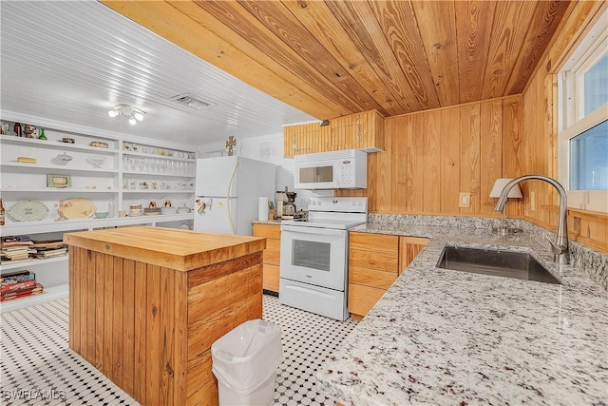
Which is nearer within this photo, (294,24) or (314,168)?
(294,24)

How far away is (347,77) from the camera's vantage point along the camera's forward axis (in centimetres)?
205

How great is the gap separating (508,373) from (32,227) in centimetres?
455

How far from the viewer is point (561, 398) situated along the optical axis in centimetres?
40

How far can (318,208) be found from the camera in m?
3.34

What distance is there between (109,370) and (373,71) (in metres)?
2.70

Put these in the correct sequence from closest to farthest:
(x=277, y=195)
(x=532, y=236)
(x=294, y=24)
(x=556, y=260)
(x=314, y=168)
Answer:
1. (x=556, y=260)
2. (x=294, y=24)
3. (x=532, y=236)
4. (x=314, y=168)
5. (x=277, y=195)

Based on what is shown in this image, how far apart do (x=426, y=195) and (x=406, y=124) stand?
0.82 metres

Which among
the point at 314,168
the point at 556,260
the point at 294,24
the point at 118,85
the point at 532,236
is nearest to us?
the point at 556,260

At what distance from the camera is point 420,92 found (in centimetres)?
235

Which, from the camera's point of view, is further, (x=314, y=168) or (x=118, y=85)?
(x=314, y=168)

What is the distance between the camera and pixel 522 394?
1.33ft

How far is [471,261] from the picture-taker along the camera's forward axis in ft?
5.75

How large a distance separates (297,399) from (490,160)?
2586 mm

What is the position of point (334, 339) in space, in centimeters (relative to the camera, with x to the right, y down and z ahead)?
(26, 116, 226)

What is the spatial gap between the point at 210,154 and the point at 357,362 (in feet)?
17.2

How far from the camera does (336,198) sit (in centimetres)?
320

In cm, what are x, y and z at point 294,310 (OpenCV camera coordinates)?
(-11, 114, 283)

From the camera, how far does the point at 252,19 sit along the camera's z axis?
4.66ft

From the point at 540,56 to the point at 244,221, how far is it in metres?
3.06

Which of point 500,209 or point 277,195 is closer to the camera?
point 500,209

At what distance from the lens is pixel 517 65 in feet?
6.08

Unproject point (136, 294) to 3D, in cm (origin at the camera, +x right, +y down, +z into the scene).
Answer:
(-95, 52, 151)
